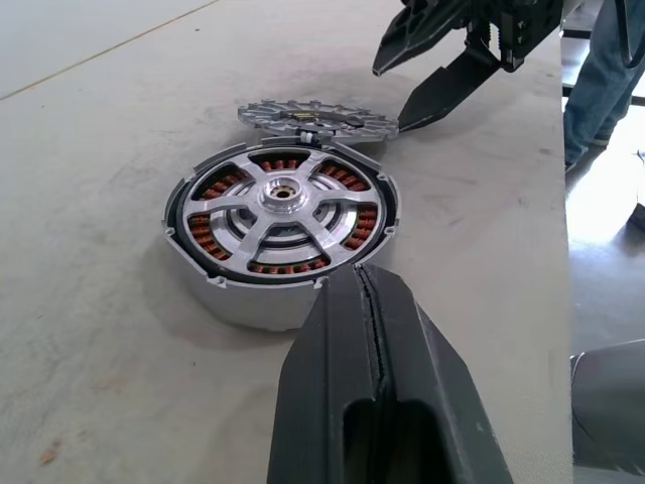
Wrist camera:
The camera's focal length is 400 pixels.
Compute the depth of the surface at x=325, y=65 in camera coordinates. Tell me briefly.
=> In this image, the depth of the surface at x=325, y=65 is roughly 32.2 cm.
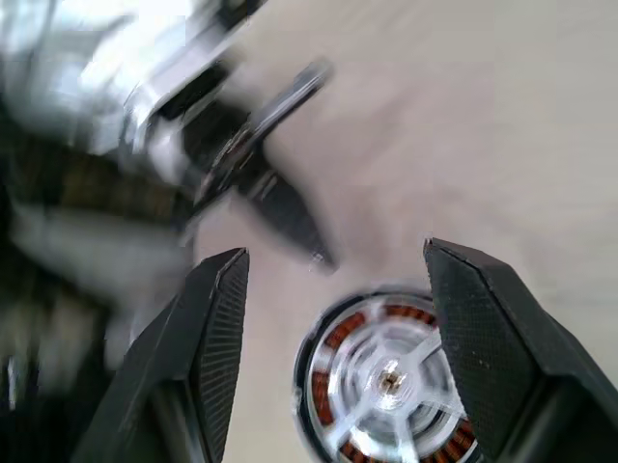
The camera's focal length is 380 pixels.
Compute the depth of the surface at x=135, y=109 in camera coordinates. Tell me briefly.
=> In this image, the depth of the surface at x=135, y=109 is roughly 14.6 cm.
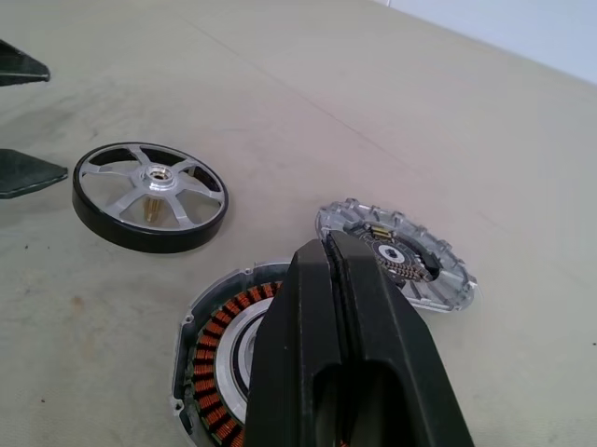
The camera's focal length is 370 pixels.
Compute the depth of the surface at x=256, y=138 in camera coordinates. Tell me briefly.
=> In this image, the depth of the surface at x=256, y=138 is roughly 29.7 cm.
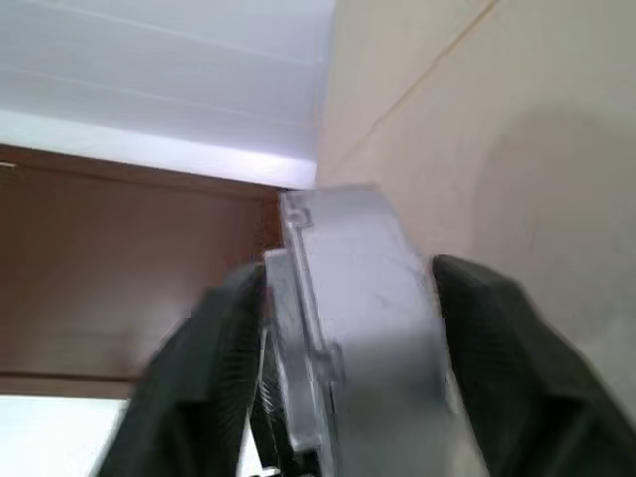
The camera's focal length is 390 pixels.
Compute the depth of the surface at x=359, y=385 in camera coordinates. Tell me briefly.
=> In this image, the depth of the surface at x=359, y=385 is roughly 7.7 cm.
